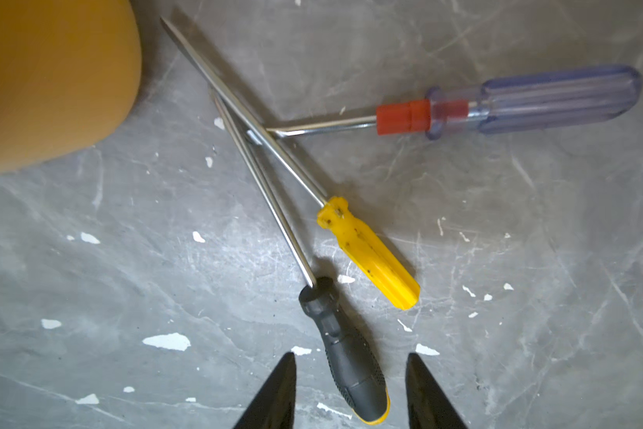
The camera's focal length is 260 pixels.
Suppose you drive the end effector forward by 1.5 cm. Would you still come up short of the black-handled screwdriver at column 344, row 346? -> yes
For this frame, decide whether the end effector is aligned with the black-handled screwdriver at column 344, row 346 to within 1 cm. -> no
